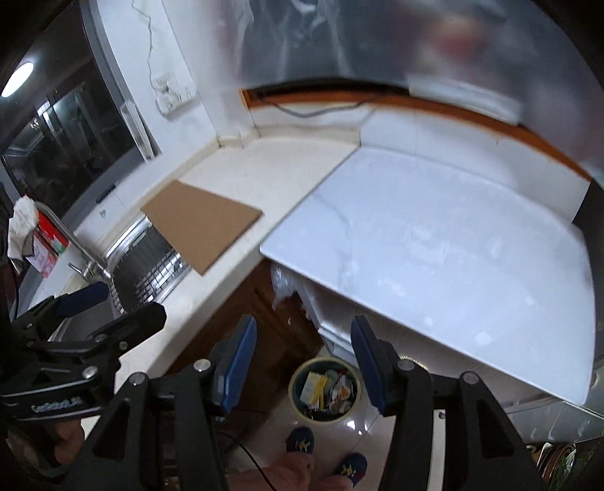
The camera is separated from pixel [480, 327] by 8.8 in.
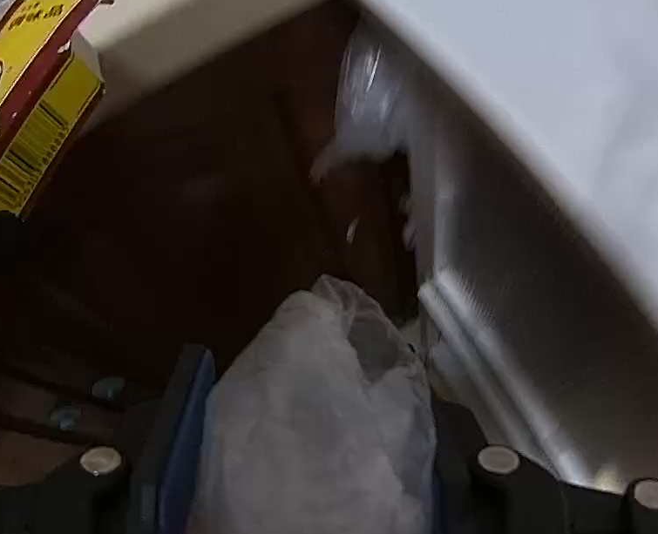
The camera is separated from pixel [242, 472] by 3.6 in.
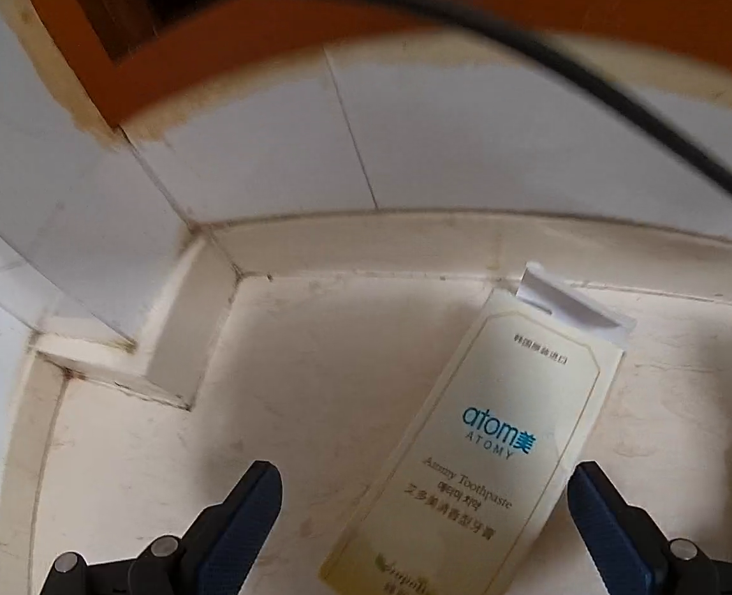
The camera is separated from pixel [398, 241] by 7.3 in.
